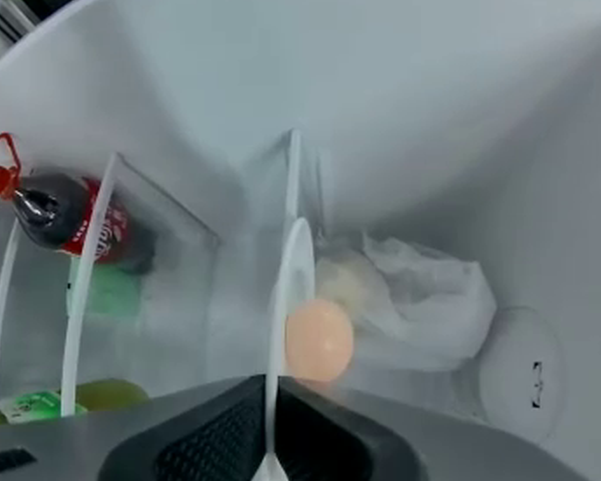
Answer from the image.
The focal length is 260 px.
What is the distance between the camera and the white bag at [421, 301]? Spell it out.
Ten inches.
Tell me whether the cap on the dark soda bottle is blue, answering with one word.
No
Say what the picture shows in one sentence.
A dark gripper reaches into a white, refrigerator-like interior near a peach-colored egg, with a soda bottle on one side and a white plastic bag on the other.
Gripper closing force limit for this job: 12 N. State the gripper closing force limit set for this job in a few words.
12 N
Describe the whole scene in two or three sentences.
The view looks into a white, compartmented interior that resembles a refrigerator door, with clear shelf panels and white rims. A dark soda bottle with a red cap and red label is on the left, and a white plastic bag and a round white lid-like object are on the right. A smooth, peach-colored, egg-like object is near the dark gripper at the bottom.
